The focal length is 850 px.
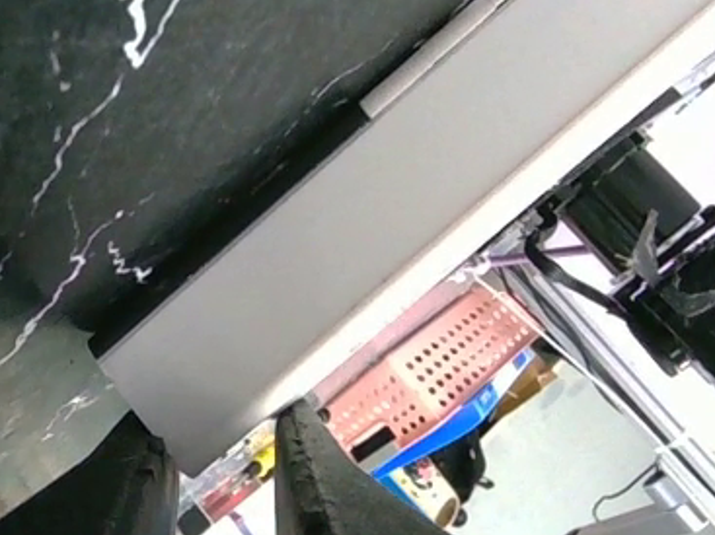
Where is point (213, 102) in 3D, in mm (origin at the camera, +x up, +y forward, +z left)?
(17, 86, 15)

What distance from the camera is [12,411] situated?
122 millimetres

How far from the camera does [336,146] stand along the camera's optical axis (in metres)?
0.117

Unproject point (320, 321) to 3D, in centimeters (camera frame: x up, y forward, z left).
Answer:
(-0.8, 11.8, 0.6)

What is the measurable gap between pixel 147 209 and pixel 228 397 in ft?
0.111

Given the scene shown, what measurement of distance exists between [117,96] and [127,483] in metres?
0.044

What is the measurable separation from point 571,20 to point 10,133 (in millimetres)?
79

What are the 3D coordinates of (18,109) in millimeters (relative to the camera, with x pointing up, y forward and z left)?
(12, 61, 26)

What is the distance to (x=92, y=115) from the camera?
7.0 centimetres

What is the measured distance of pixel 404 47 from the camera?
0.117m

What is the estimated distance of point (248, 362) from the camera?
118 millimetres

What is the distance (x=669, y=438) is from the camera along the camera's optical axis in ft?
2.851

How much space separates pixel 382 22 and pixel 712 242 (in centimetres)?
43.8

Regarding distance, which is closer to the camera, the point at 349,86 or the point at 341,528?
the point at 341,528

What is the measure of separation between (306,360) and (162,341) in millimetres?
21

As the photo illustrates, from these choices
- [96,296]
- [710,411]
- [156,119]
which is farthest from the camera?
[710,411]

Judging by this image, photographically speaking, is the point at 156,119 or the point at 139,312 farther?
the point at 139,312

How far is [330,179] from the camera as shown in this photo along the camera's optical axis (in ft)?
0.383

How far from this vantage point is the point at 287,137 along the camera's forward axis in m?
0.111

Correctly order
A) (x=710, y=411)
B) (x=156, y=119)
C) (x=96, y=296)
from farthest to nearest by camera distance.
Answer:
1. (x=710, y=411)
2. (x=96, y=296)
3. (x=156, y=119)

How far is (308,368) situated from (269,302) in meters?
0.011

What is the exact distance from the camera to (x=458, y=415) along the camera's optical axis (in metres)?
0.840

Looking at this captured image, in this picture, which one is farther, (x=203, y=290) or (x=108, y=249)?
(x=203, y=290)
